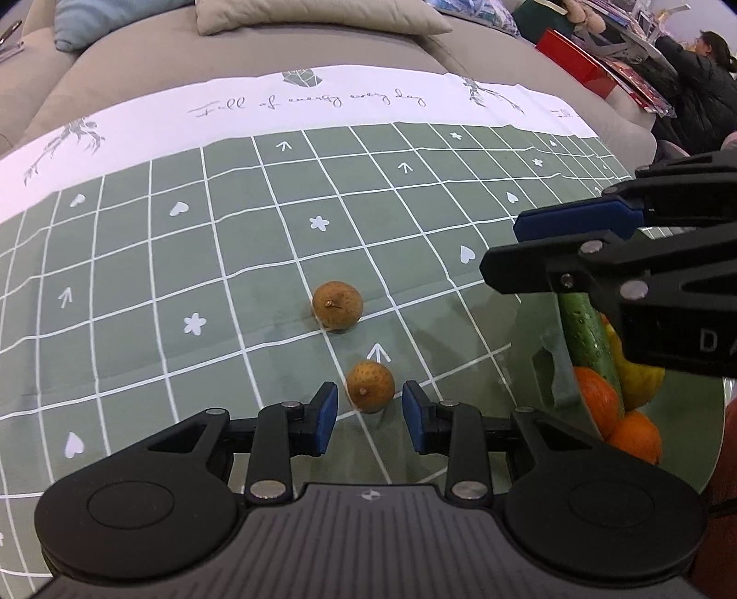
Which way would you flick the green cucumber, right or left from the camera's view, to shrink its gap to the tan round fruit at <369, 381>?
left
Seen by the camera, which item is not farther left, the green cucumber or the tan round fruit at <369, 381>?
the green cucumber
